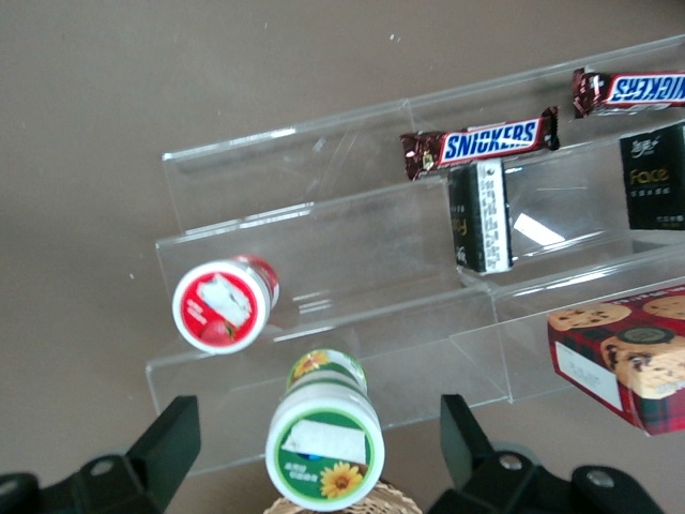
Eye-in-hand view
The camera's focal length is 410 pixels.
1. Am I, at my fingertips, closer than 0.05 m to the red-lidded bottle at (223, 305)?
No.
